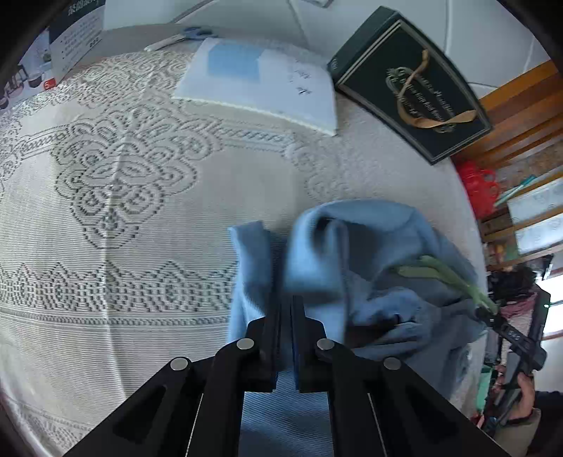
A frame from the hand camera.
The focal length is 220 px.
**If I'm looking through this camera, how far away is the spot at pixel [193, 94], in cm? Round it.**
Roughly 17 centimeters

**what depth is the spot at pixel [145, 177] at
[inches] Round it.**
Roughly 5 inches

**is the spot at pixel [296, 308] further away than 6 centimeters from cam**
Yes

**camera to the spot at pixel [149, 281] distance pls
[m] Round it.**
Roughly 0.13 meters

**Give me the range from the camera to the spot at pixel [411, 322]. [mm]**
Roughly 160 millimeters

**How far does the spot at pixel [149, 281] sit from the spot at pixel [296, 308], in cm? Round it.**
Roughly 10 centimeters

